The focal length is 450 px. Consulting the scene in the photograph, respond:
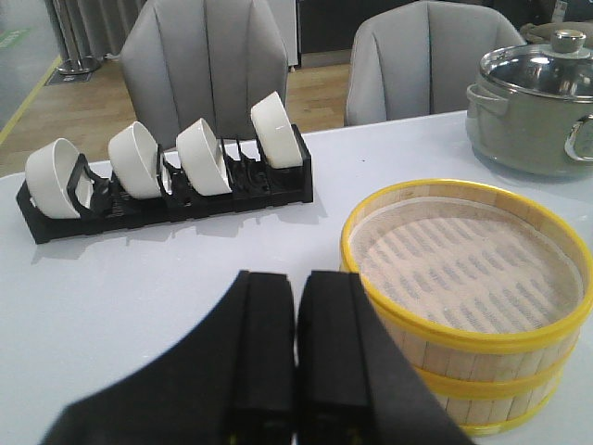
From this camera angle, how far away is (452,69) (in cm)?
107.2

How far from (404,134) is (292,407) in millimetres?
843

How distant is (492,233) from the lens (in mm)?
477

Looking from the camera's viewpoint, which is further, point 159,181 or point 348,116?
point 348,116

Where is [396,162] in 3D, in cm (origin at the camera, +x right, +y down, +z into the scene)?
(17.2, -6.8, 79.0)

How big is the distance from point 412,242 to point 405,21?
74.3 cm

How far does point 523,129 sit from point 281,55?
80.9cm

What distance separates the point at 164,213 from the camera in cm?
66.4

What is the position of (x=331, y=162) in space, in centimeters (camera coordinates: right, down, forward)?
(6.0, -6.9, 80.0)

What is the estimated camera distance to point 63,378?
1.530ft

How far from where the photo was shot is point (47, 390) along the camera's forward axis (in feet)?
1.493

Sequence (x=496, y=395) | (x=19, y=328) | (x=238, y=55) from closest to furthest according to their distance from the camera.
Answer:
(x=496, y=395)
(x=19, y=328)
(x=238, y=55)

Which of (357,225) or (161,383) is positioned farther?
(357,225)

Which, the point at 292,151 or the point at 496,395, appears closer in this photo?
the point at 496,395

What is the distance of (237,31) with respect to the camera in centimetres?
138.7

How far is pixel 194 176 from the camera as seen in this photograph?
2.105 feet

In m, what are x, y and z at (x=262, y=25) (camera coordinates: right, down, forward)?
(-0.102, -0.520, 1.345)

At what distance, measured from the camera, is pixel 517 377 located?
14.08 inches

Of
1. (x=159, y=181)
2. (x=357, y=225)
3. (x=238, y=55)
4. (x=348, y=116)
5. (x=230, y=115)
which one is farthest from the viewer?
(x=230, y=115)

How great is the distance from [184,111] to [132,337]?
3.599 ft

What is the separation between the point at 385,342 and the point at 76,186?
660 mm

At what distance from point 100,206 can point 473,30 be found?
881 millimetres

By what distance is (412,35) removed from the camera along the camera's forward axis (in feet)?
3.443
